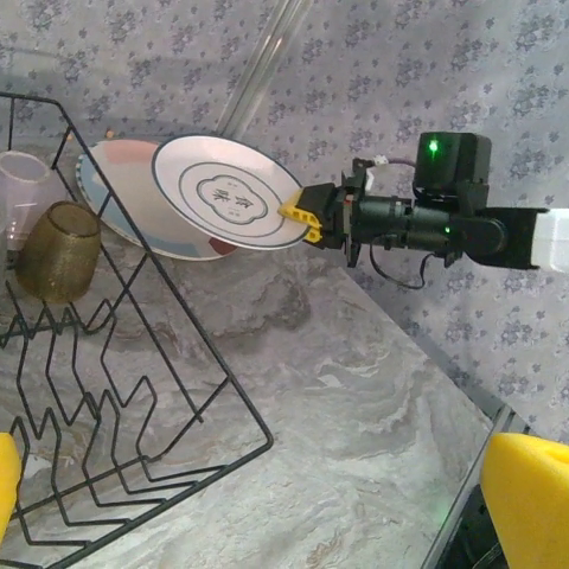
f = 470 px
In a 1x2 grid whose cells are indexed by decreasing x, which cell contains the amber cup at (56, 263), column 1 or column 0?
column 1

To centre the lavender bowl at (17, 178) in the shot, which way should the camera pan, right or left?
left

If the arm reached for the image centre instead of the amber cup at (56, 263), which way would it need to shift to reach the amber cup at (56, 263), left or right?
left

